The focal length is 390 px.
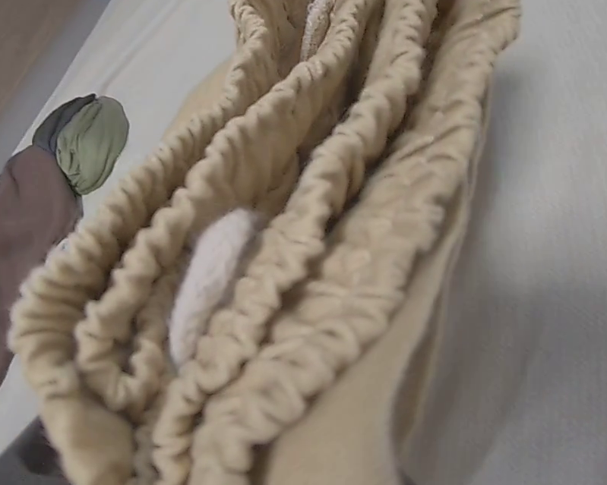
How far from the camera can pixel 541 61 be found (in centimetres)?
15.5

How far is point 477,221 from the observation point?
0.513 ft

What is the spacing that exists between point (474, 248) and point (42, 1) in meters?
1.229

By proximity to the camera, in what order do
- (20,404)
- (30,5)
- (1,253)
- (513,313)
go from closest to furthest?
(513,313) → (20,404) → (1,253) → (30,5)

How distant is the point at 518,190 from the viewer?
0.150 metres

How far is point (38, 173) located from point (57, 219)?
10.4 cm

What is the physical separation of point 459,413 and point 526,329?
0.034 metres

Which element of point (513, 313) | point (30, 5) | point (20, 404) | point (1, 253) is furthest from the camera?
point (30, 5)

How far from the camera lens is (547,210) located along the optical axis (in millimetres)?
141

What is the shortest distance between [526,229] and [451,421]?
70mm

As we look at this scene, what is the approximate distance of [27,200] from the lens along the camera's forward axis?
0.410m

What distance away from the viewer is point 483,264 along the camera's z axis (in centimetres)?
15.0

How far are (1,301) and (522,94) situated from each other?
475 millimetres

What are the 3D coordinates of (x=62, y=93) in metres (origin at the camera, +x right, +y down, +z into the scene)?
(-0.508, -0.300, 0.689)

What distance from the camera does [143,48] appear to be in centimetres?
49.1

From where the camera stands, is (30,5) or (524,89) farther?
(30,5)

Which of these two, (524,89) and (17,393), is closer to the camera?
(524,89)

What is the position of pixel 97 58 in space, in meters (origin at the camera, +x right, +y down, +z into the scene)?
(-0.398, -0.351, 0.640)

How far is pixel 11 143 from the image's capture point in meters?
0.781

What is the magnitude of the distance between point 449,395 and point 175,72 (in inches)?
15.42

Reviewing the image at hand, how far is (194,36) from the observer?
39.8cm

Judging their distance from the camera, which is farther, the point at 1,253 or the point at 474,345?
the point at 1,253

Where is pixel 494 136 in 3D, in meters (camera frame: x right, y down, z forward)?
(0.082, -0.039, 0.161)
